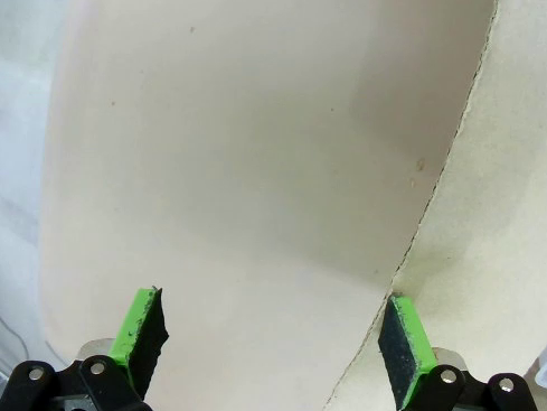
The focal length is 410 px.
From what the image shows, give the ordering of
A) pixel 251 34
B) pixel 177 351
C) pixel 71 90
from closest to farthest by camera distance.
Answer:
1. pixel 251 34
2. pixel 71 90
3. pixel 177 351

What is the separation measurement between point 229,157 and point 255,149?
0.022 meters

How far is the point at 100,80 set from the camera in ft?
1.024

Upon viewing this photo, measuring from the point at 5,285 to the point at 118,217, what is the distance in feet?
7.060

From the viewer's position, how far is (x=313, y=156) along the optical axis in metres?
0.291

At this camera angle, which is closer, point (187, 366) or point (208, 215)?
point (208, 215)

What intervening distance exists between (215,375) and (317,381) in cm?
11.2

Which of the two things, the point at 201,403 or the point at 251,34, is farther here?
the point at 201,403

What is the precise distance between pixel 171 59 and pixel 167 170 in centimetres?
9.1

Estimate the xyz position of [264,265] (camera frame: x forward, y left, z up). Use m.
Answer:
(0.337, 0.007, -0.050)

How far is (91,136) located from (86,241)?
115 mm

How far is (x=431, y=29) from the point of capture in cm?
23.6

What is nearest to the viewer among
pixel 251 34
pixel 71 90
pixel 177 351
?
pixel 251 34

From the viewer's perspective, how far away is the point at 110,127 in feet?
1.071

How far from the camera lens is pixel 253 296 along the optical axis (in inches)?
13.87

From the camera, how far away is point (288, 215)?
31.4cm

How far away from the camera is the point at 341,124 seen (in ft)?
0.909

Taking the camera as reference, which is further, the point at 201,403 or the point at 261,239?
the point at 201,403

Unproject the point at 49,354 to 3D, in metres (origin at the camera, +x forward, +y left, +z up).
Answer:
(2.062, 1.328, -0.903)

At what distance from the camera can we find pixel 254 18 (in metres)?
0.264

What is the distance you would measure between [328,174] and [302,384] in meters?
0.220

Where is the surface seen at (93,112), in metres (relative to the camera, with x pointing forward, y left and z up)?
(0.326, 0.157, 0.082)

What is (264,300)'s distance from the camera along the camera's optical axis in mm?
351
